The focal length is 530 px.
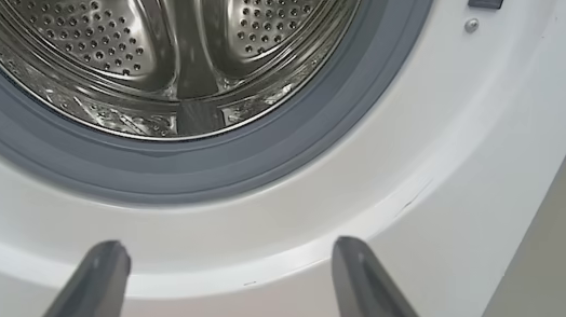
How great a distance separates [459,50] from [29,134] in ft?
0.98

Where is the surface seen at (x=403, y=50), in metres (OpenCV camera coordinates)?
(0.080, -0.071, 0.364)

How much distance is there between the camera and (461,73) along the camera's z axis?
373mm

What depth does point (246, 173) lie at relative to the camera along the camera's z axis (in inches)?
15.43

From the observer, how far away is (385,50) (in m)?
0.36

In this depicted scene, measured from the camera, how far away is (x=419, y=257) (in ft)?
1.37

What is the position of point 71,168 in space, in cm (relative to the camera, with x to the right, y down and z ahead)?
(-15.4, 0.7, 37.1)

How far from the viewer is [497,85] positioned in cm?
37.3

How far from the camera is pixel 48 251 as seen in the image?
15.90 inches

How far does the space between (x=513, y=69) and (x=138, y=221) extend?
286 millimetres

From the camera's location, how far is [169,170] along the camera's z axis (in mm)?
388

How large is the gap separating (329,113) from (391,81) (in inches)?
1.84

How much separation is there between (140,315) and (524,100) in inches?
13.33

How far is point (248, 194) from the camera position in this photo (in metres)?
0.40

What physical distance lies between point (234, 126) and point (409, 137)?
0.13 m

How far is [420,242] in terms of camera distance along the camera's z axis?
41.3 centimetres

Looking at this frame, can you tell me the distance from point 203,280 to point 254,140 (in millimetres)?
129

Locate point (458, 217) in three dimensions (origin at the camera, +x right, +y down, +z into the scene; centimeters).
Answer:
(13.1, 4.5, 40.4)
